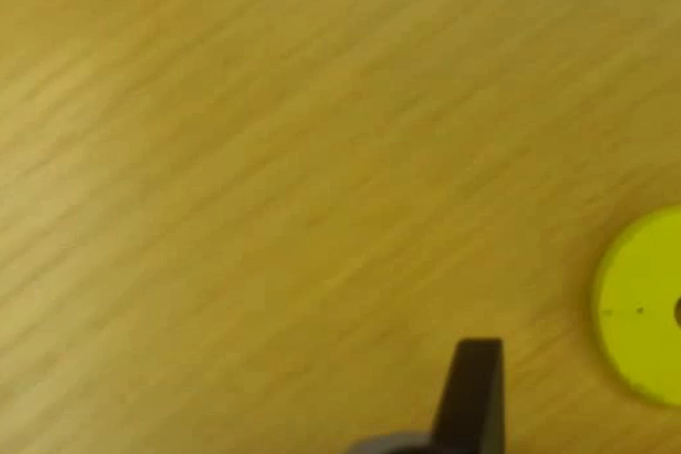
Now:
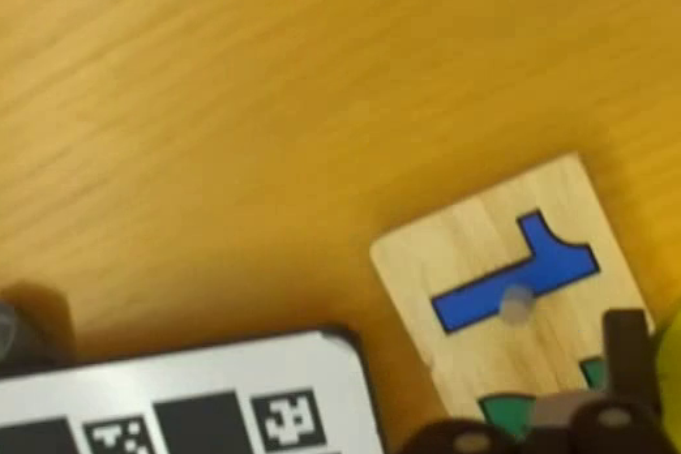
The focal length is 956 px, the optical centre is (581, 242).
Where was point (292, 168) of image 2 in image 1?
out of view
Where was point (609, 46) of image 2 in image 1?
[540, 397]
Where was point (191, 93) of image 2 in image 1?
out of view
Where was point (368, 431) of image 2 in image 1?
out of view
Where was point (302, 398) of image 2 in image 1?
out of view
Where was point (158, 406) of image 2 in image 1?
out of view
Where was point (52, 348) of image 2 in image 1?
out of view
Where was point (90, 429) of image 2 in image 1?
out of view
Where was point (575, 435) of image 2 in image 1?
on the gripper
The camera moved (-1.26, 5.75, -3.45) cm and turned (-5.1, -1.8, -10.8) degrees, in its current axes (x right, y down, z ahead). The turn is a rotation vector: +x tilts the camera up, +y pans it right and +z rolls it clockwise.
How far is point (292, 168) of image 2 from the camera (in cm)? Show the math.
Same point in image 1: out of view, so can't triangulate
Estimated depth ≈ 22.8 cm
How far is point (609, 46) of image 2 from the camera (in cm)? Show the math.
Same point in image 1: (540, 397)
Lens distortion: small
Without the rotation = (540, 397) rotated by (5.1, 1.8, 10.8) degrees = (550, 304)
Shift in y = 304 − 46 = 258 px
Pixels from centre = 304 − 242 = 62 px
Depth = (focal length × move down − pixels from centre × move ahead) / shift = (956 × 5.75 − 62 × (-3.45)) / 258 = (5497 − (-213.9)) / 258 = 5710.9 / 258 = 22.1 cm
